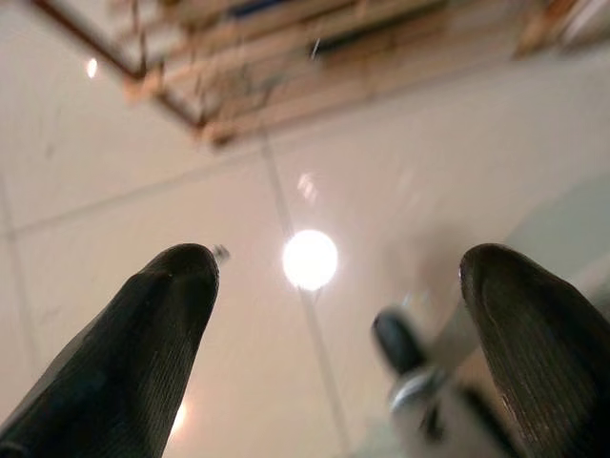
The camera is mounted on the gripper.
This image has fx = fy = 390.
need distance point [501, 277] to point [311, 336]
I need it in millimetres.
640 millimetres
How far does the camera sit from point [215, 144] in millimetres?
749 millimetres
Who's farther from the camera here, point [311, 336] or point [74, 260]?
point [74, 260]
